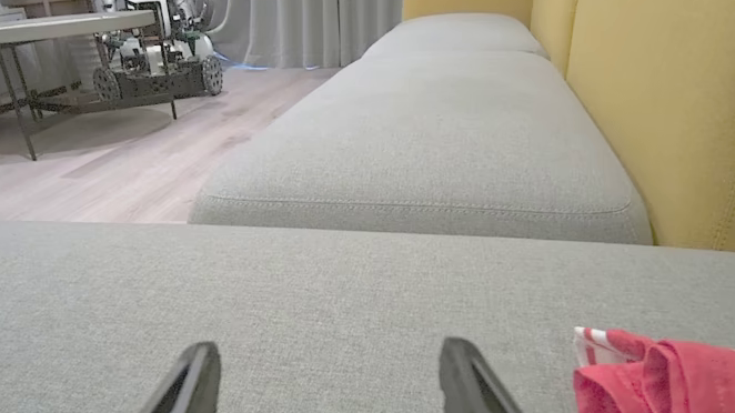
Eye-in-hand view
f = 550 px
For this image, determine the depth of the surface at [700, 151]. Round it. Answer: It's 58 centimetres away.
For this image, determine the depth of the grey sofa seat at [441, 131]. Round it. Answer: It's 78 centimetres away.
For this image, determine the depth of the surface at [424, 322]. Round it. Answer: It's 31 centimetres away.
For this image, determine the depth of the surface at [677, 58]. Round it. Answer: It's 68 centimetres away.
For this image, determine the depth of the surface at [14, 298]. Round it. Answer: It's 36 centimetres away.
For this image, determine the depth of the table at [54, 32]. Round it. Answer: It's 200 centimetres away.
